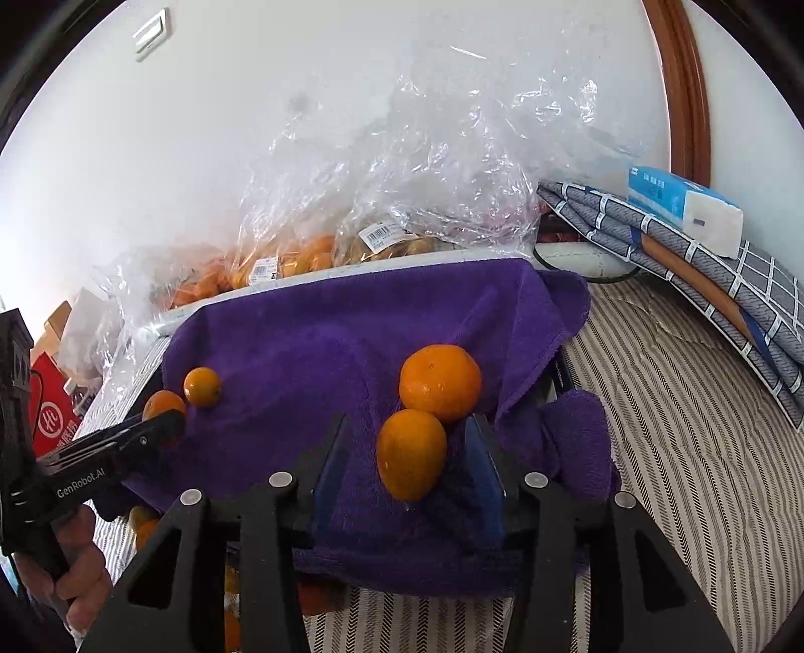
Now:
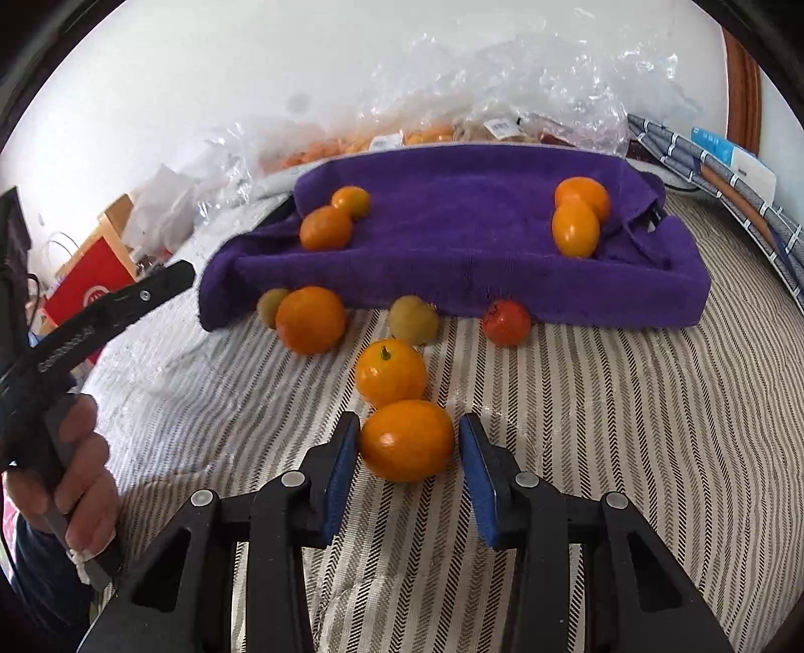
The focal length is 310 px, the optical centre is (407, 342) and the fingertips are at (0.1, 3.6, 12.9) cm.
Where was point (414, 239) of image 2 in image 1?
[253, 444]
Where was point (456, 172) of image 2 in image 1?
[316, 319]
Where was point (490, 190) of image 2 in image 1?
[344, 353]
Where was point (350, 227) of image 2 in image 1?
[198, 423]
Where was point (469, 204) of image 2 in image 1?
[318, 378]
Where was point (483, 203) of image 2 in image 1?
[333, 376]
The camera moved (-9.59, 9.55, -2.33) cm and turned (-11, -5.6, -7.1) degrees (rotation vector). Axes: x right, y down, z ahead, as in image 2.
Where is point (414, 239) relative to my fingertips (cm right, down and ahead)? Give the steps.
Match in image 1: (253, 444)
Lens distortion: too large to triangulate
Depth ≈ 21.5 cm
Right of the camera ≈ 0.6 cm
Down from the camera ≈ -7.4 cm
From the fingertips = (right, down, depth) − fingertips = (0.6, -7.4, 21.5) − (0.1, 3.6, 12.9) = (0.5, -11.0, 8.6) cm
Would the fingertips close on that exact spot? no
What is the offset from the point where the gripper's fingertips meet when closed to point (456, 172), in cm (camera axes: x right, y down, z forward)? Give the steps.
Match in image 1: (316, 319)
Lens distortion: too large to triangulate
Depth ≈ 27.8 cm
Right of the camera ≈ 5.0 cm
Down from the camera ≈ -17.2 cm
From the fingertips = (right, down, depth) − fingertips = (5.0, -17.2, 27.8) − (0.1, 3.6, 12.9) = (4.9, -20.8, 14.9) cm
Would the fingertips close on that exact spot? no
